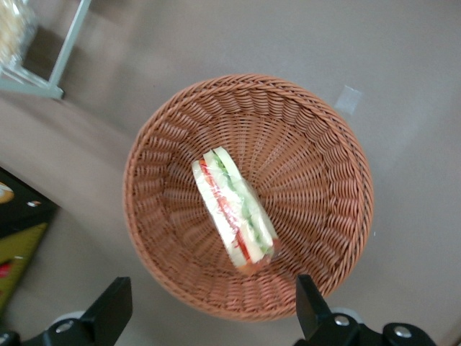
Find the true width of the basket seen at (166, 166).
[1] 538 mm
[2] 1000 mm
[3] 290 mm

3

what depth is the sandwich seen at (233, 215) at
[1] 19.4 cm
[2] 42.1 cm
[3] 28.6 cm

3

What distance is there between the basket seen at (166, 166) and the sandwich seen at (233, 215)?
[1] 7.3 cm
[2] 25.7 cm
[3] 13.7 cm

3

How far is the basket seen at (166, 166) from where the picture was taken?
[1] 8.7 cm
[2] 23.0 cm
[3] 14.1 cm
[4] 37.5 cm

4

